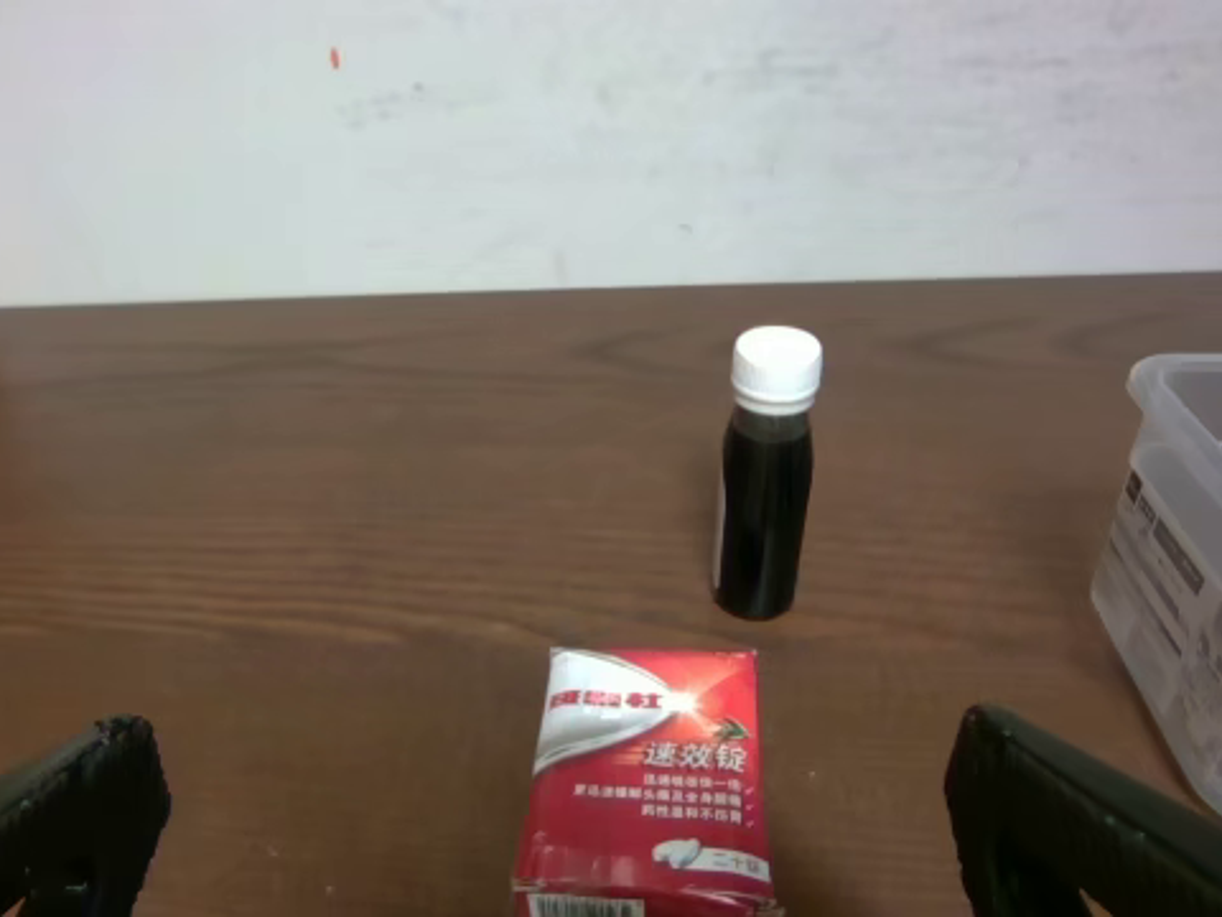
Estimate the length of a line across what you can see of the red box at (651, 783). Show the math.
Actual size ~ 5.6 cm
Edge pixels: (535, 783), (759, 783)
Apparent size = 759 - 535 = 224 px
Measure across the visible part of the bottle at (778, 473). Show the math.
Actual size ~ 3.1 cm
Edge pixels: (721, 468), (810, 476)
Apparent size = sqrt((810 - 721)**2 + (476 - 468)**2) = 89 px
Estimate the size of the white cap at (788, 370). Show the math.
Actual size ~ 2.8 cm
Edge pixels: (734, 370), (821, 370)
Apparent size = 821 - 734 = 87 px
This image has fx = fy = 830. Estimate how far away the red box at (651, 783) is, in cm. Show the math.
Depth = focal length * actual size / apparent size = 830 * 5.6 / 224 = 20.8 cm
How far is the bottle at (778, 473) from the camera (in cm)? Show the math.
Depth = focal length * actual size / apparent size = 830 * 3.1 / 89 = 28.9 cm
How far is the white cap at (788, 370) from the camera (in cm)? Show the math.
Depth = focal length * actual size / apparent size = 830 * 2.8 / 87 = 26.7 cm
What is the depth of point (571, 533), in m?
0.380
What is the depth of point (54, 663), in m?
0.334
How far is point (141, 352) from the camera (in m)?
0.562
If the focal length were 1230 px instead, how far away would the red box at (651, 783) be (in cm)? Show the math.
Depth = focal length * actual size / apparent size = 1230 * 5.6 / 224 = 30.8 cm
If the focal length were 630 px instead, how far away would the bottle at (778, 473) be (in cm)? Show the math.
Depth = focal length * actual size / apparent size = 630 * 3.1 / 89 = 21.9 cm
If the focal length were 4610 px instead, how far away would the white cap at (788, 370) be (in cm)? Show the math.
Depth = focal length * actual size / apparent size = 4610 * 2.8 / 87 = 148.4 cm
